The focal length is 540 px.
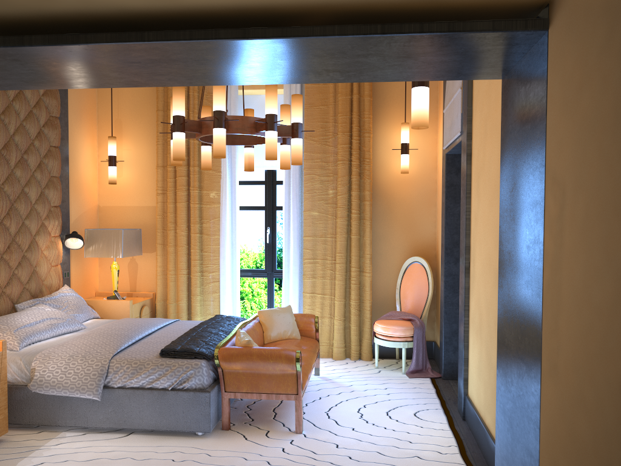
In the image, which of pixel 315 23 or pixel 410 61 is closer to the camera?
pixel 315 23

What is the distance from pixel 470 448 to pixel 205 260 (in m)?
3.53

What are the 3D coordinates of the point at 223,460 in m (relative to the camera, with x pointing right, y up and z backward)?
(-0.55, -1.36, -3.37)

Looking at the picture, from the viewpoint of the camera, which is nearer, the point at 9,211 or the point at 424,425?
the point at 424,425

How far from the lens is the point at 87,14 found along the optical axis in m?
1.81

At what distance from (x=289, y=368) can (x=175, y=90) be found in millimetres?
2134

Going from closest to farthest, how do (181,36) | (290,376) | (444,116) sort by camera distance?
(181,36) < (290,376) < (444,116)

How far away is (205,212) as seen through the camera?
6.02m

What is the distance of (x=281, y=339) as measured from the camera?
499cm

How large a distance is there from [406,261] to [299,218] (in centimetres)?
126

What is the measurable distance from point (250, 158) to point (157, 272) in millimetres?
2139

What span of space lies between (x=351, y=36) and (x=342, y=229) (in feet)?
13.4

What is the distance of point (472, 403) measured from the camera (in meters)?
3.89

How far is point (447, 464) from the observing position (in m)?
3.33

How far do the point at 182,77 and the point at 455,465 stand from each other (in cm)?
273

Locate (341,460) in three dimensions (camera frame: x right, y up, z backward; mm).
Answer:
(197, -1359, -3386)

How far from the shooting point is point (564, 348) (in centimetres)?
154

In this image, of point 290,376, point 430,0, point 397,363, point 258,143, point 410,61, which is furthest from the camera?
point 397,363

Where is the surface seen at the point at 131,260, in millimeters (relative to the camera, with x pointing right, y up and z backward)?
(-2096, -191, -6290)

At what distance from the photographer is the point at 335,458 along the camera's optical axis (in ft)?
11.2

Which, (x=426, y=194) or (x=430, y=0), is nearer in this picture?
(x=430, y=0)

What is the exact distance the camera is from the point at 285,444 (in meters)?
3.62

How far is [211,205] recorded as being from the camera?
236 inches
